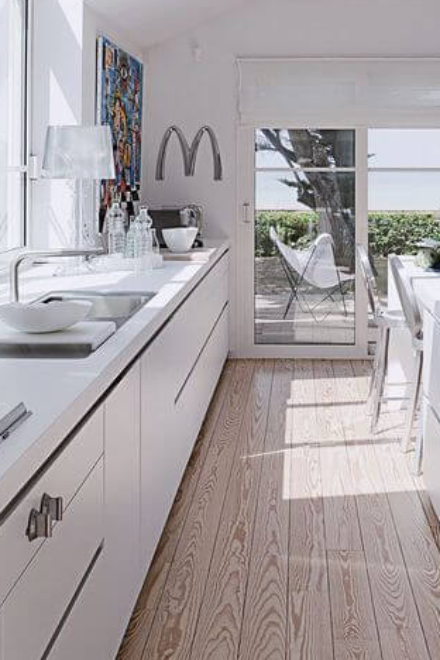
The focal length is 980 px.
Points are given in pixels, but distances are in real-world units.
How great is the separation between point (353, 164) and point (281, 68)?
2.74ft

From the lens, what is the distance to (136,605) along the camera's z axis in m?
3.02

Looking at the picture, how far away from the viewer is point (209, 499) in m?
4.00

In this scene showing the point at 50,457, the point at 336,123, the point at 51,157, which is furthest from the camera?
the point at 336,123

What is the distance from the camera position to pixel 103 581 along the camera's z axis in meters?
2.32

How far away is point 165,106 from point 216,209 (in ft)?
2.63

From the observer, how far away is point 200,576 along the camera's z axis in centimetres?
326

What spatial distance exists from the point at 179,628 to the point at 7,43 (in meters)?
2.81

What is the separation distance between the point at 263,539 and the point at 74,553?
1676 millimetres

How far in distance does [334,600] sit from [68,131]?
216 cm

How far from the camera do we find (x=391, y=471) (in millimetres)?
4371

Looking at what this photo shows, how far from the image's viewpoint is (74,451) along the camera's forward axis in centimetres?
198

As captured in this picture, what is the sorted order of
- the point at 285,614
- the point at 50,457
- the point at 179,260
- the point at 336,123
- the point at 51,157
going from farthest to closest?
the point at 336,123 → the point at 179,260 → the point at 51,157 → the point at 285,614 → the point at 50,457

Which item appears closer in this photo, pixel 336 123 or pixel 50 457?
pixel 50 457

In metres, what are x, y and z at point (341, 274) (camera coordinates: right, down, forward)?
(0.87, -0.40, 6.94)

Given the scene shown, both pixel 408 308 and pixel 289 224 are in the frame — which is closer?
pixel 408 308

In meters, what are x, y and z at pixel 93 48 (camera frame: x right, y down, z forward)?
(-0.67, -1.49, 5.10)

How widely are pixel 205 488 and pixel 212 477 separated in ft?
0.50

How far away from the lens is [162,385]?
3.34m

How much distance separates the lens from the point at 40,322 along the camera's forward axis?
103 inches

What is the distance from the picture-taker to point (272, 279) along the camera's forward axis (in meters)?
6.94

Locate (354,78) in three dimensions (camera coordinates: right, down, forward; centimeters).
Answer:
(93, -174, 662)

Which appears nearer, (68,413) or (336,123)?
(68,413)
